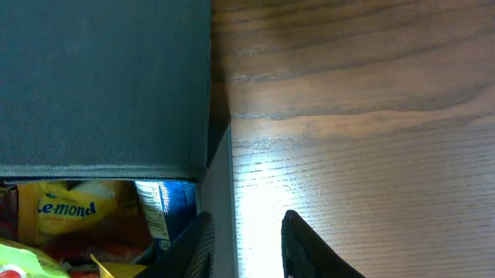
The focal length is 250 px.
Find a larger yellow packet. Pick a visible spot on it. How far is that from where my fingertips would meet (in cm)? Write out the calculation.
Where the fingertips would meet: at (244, 229), depth ≈ 9.5 cm
Larger yellow packet: at (59, 211), depth ≈ 14.4 cm
Forward = object depth − fingertip depth = 14.4 − 9.5 = 4.9 cm
Right of the fingertips ≈ -10.7 cm
Down from the fingertips ≈ 0.8 cm
Total distance = √(forward² + right² + down²) = √(4.9² + (-10.7)² + 0.8²) = 11.8 cm
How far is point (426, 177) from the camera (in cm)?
17.3
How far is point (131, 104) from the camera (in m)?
0.092
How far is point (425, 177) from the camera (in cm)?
17.4
